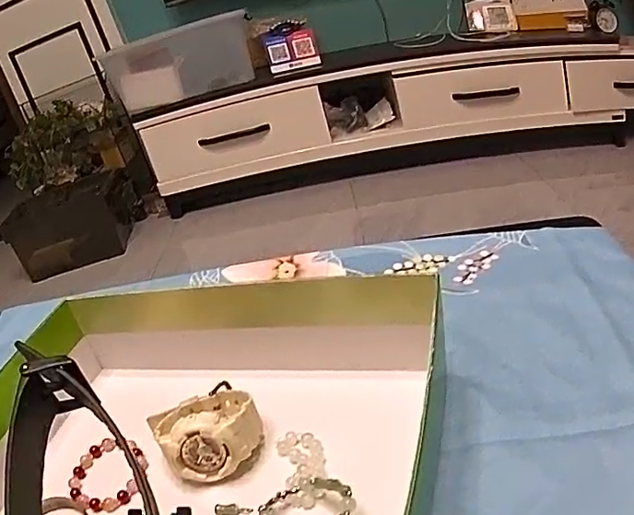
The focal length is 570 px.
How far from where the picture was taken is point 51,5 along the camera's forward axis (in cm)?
182.3

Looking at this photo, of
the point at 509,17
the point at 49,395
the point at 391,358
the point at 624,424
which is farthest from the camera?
the point at 509,17

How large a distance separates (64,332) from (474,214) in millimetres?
1359

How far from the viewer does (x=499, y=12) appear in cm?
184.6

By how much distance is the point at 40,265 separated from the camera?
1.770m

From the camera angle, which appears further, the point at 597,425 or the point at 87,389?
the point at 597,425

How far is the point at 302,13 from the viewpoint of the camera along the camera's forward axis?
76.17 inches

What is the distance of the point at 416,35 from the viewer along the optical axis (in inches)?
77.61

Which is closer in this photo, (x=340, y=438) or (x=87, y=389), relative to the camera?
(x=87, y=389)

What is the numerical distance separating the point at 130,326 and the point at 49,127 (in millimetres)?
1708

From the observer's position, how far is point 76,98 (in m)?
1.996

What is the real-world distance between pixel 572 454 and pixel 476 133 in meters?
1.669

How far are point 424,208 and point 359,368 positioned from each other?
4.340 feet

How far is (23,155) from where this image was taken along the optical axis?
1.829 metres

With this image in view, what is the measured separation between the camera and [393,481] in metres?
0.288

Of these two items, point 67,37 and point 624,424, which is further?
point 67,37

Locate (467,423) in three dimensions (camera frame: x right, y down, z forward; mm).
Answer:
(92, 92, 318)

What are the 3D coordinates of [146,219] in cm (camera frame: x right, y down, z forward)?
(-61.0, -14.7, 201.2)

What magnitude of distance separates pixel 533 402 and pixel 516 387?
0.054 feet

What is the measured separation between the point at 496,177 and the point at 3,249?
1999 mm

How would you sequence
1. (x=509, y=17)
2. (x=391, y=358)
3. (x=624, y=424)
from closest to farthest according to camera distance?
(x=624, y=424) < (x=391, y=358) < (x=509, y=17)

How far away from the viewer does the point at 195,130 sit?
1781 millimetres

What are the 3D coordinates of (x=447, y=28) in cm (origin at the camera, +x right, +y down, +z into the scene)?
(51.6, -84.6, 194.0)
